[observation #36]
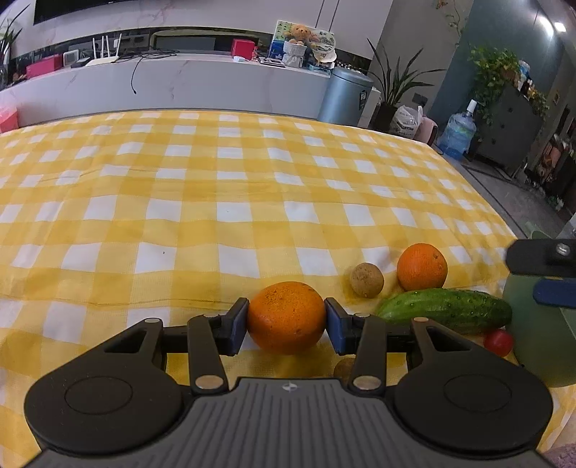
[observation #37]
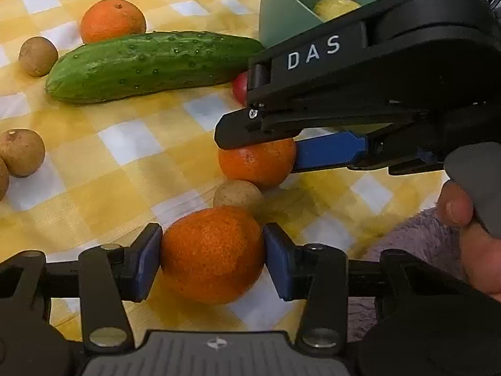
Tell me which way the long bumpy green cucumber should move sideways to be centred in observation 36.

left

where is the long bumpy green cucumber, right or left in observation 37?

left

